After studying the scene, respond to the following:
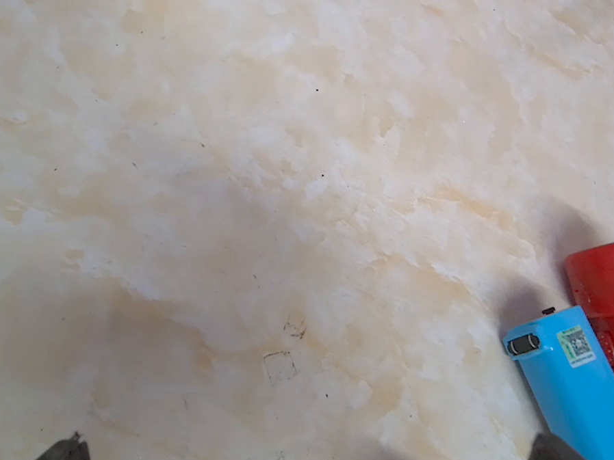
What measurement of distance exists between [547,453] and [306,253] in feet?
0.43

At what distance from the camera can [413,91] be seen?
0.883ft

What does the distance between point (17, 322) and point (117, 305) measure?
1.34 inches

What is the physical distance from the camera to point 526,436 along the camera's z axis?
22.0cm

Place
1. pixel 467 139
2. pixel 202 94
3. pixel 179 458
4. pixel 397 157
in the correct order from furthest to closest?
pixel 467 139 > pixel 397 157 > pixel 202 94 > pixel 179 458

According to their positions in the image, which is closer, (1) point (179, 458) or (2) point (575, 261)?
(1) point (179, 458)

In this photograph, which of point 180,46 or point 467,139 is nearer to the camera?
point 180,46

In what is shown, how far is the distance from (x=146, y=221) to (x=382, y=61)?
0.16 meters

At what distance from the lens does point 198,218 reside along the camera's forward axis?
0.20 metres

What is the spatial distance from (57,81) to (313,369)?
0.16m

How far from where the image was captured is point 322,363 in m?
0.20

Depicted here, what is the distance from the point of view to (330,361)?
0.658 feet

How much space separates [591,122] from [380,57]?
0.523 ft

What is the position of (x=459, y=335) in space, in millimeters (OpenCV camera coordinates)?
(74, 48, 226)

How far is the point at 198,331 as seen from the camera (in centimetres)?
18.6

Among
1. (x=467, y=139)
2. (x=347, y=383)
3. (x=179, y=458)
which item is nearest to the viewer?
(x=179, y=458)

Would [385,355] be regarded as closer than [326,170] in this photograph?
Yes

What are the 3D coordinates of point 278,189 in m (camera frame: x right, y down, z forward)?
(-0.014, -0.019, 0.219)

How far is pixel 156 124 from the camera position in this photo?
0.686 ft

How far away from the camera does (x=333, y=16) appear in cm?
26.9

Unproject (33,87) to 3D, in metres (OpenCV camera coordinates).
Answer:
(-0.119, -0.058, 0.196)

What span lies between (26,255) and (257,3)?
0.559 feet

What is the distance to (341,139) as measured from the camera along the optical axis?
0.24m
